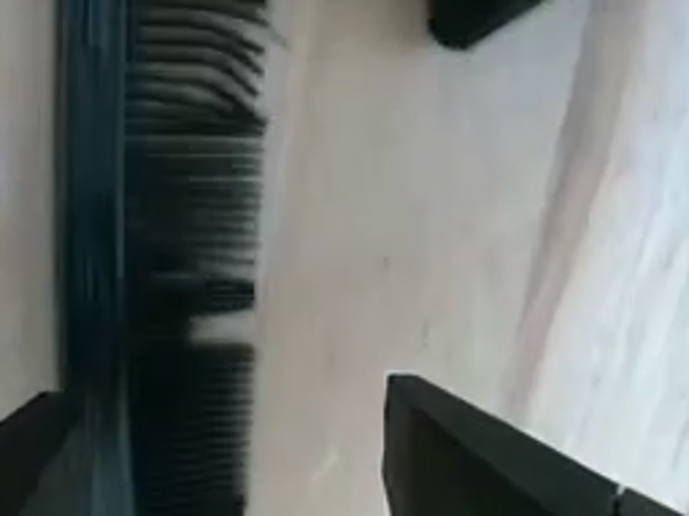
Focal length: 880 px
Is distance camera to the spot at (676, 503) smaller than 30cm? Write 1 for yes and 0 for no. 1
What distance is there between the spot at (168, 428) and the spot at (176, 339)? Approx. 1.3cm.
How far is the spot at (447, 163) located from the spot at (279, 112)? Approx. 2.9cm.
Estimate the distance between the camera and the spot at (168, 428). Approx. 11.8cm.
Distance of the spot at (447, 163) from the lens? Approx. 13.7cm.
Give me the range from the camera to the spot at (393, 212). Approx. 13.4cm.
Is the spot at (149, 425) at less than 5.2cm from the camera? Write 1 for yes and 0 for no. 0
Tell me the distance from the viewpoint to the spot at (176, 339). Approx. 11.7cm.
